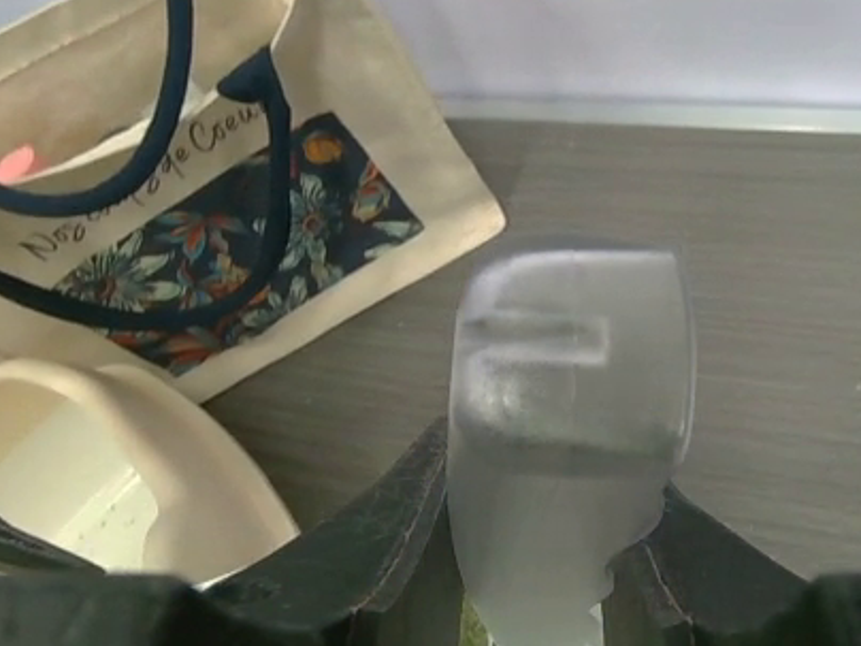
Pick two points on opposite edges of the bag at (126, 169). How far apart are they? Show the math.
Physical span ≈ 27.8 cm
Opposite edges: (32, 16), (250, 372)
Apparent span = √((250 - 32)² + (372 - 16)²) = 417 px
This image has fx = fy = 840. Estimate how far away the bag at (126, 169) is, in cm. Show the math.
Depth = focal length · physical span / apparent span = 840 · 27.8 / 417 = 56.0 cm
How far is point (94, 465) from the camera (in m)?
0.60
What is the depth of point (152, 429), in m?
0.48
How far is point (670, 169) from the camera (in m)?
0.62
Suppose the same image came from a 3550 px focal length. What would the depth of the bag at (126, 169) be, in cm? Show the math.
Depth = focal length · physical span / apparent span = 3550 · 27.8 / 417 = 236.7 cm
